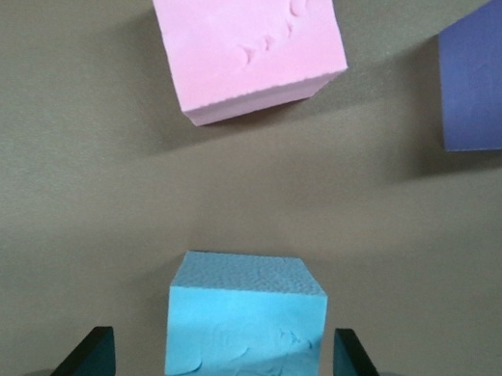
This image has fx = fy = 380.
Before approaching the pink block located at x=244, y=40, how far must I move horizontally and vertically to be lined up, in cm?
right: 1.0 cm, up: 12.1 cm
